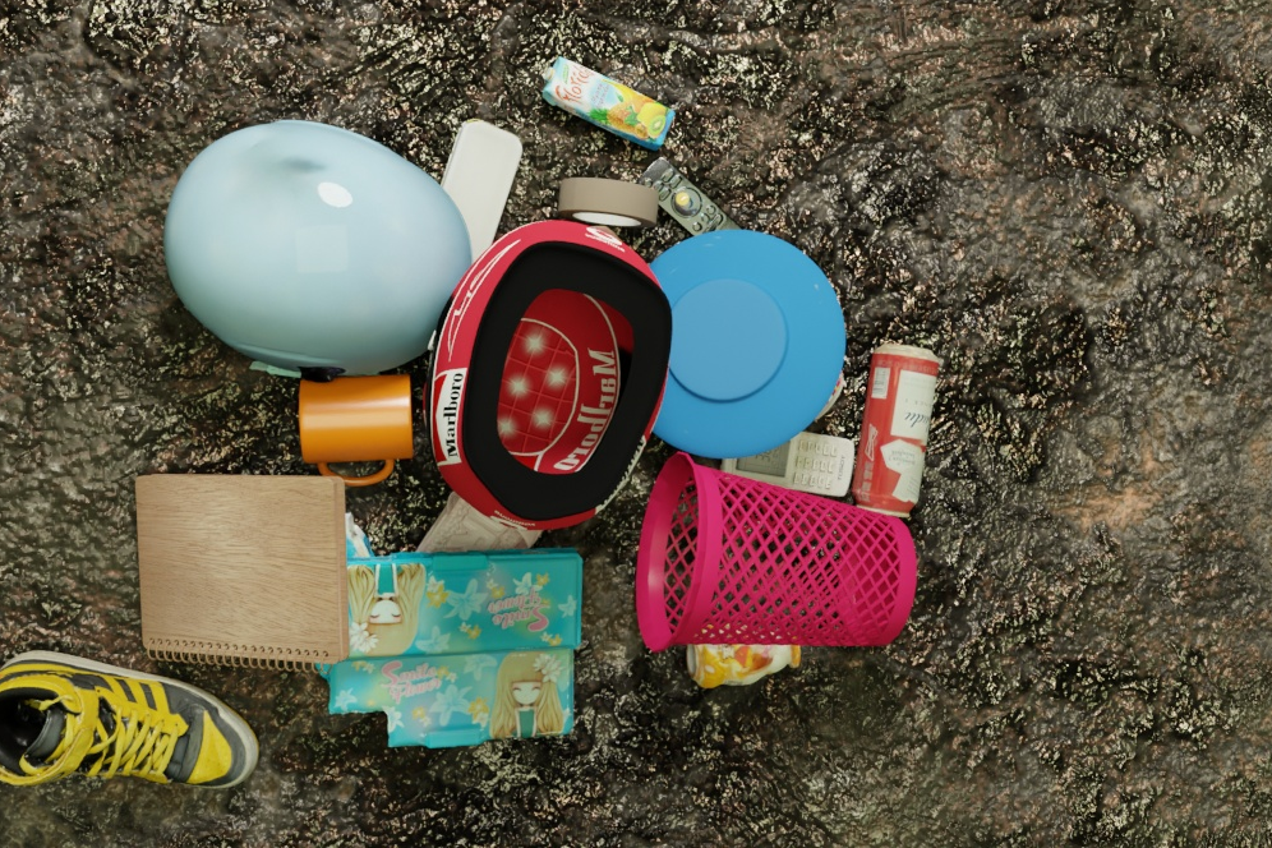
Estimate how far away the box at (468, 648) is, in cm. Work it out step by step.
Edges: (326, 669), (574, 669)
Actual size parallel to the image plane ≈ 22.5 cm
Size in the image = 574 - 326 = 248 px
Focal length ≈ 1170 px
Depth = focal length * actual size / size in the image = 1170 * 22.5 / 248 = 106.1 cm
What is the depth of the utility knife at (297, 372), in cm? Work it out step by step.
Edges: (249, 364), (374, 375)
Actual size parallel to the image plane ≈ 11.7 cm
Size in the image = sqrt((374 - 249)^2 + (375 - 364)^2) = 125 px
Depth = focal length * actual size / size in the image = 1170 * 11.7 / 125 = 109.5 cm
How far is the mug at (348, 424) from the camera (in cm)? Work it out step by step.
Edges: (299, 430), (412, 430)
Actual size parallel to the image plane ≈ 10.4 cm
Size in the image = 412 - 299 = 113 px
Depth = focal length * actual size / size in the image = 1170 * 10.4 / 113 = 107.7 cm
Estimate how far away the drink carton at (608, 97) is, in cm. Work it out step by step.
Edges: (546, 75), (667, 132)
Actual size parallel to the image plane ≈ 12.9 cm
Size in the image = sqrt((667 - 546)^2 + (132 - 75)^2) = 134 px
Depth = focal length * actual size / size in the image = 1170 * 12.9 / 134 = 112.6 cm
